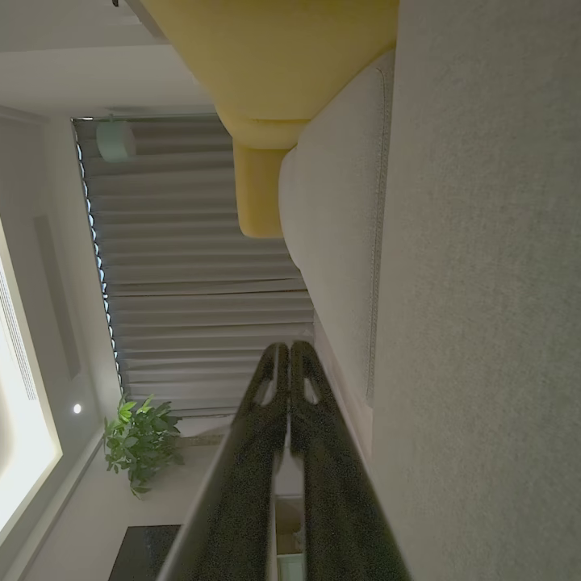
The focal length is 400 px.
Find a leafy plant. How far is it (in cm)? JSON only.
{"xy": [143, 432], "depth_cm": 338.0}
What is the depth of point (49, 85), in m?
2.097
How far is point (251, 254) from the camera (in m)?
3.734
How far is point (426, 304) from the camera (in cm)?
27.1
